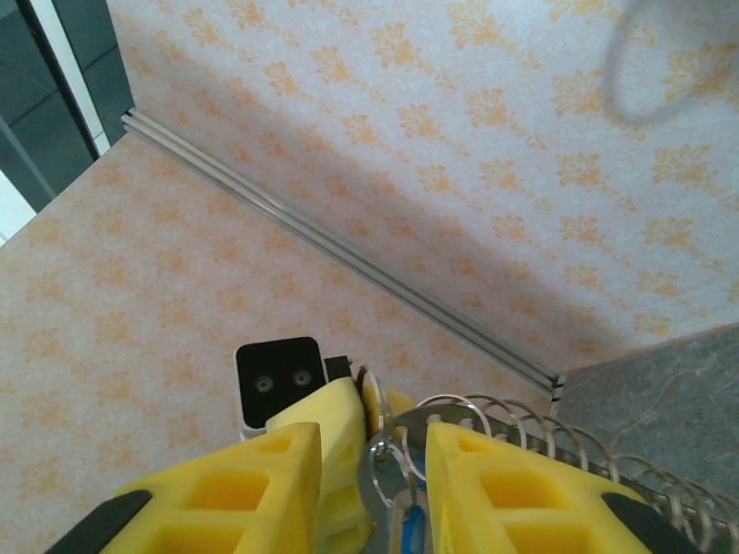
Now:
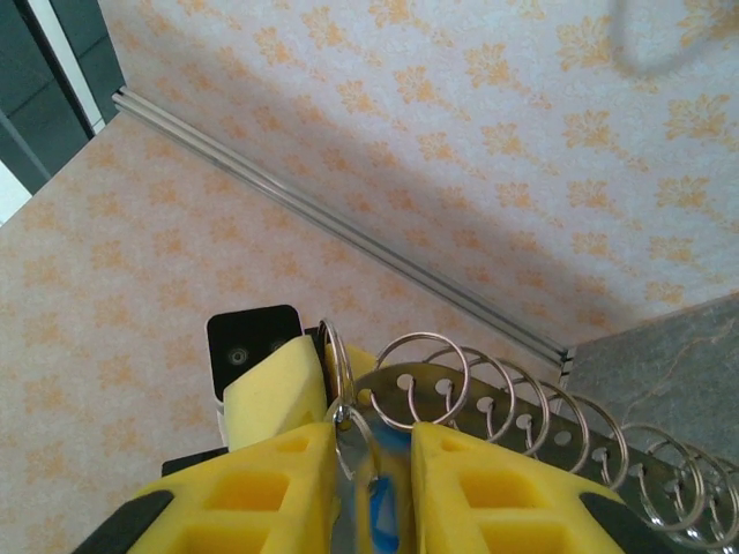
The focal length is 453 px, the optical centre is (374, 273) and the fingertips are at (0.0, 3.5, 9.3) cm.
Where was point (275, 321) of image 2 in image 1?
[298, 352]
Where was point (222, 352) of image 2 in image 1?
[250, 380]
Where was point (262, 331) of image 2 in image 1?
[287, 361]
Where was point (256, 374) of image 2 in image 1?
[299, 409]
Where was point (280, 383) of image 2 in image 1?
[323, 419]
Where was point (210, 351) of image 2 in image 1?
[239, 379]
